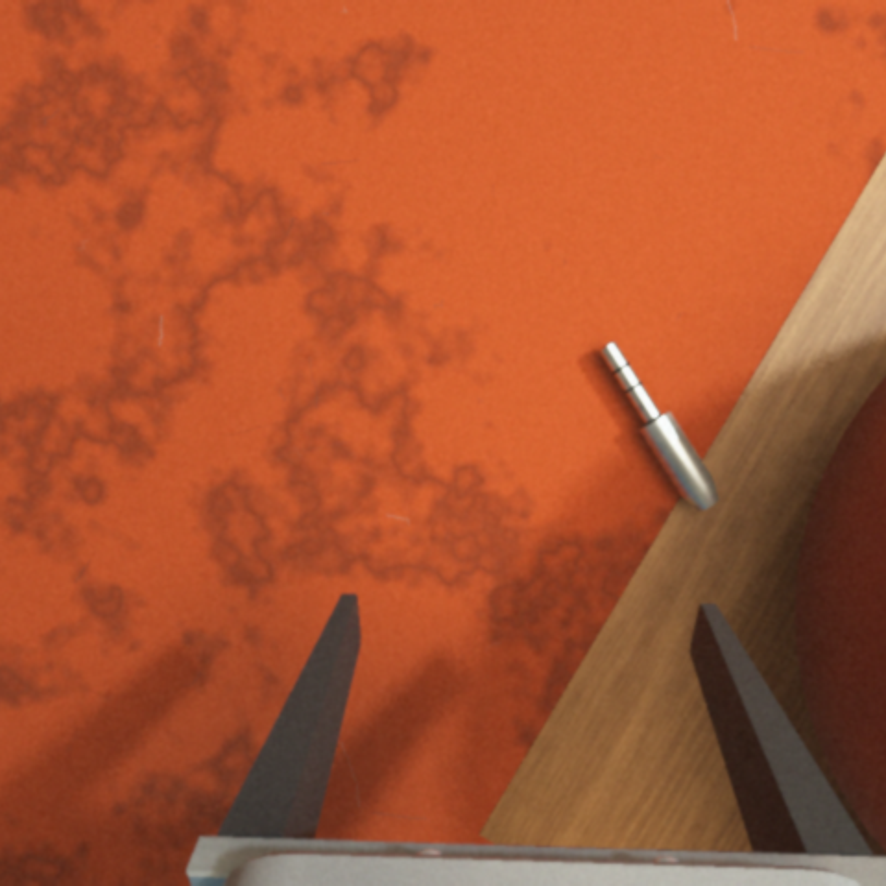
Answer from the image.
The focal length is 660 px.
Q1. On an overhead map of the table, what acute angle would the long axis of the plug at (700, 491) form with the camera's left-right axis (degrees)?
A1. Roughly 58 deg.

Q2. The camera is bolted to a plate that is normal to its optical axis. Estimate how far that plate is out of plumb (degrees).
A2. Roughly 86 deg.

